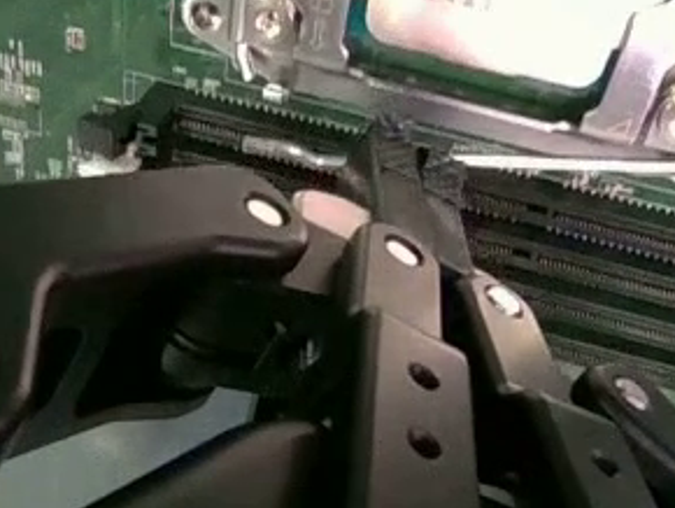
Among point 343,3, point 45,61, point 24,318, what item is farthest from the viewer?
point 45,61

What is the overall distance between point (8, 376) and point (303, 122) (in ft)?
0.345

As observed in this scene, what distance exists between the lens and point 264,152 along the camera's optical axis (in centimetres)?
17.2

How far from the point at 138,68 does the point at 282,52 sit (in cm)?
3.1

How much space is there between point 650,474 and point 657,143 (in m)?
0.065

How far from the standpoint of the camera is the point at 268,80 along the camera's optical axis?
0.162 metres

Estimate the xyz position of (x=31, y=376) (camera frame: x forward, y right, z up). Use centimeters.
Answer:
(7.4, -2.5, -1.0)

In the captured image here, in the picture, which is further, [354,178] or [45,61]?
[45,61]

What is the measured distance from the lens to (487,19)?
143 mm

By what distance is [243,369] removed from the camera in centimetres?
11.2

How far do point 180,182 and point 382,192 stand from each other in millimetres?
38

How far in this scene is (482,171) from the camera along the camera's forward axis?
16.7cm

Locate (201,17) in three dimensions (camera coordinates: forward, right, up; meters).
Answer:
(0.163, -0.024, 0.042)

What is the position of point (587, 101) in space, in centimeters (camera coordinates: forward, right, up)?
(15.1, 4.1, 2.5)

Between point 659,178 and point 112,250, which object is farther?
point 659,178

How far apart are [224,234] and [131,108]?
70mm

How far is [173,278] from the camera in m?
0.100

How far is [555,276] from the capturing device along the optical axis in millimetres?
177

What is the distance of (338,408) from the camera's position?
0.299 ft

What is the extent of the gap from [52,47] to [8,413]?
11.9 centimetres

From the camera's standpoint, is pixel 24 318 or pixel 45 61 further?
pixel 45 61

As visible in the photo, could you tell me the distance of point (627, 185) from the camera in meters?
0.164

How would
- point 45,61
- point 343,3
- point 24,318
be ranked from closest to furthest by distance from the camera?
point 24,318, point 343,3, point 45,61
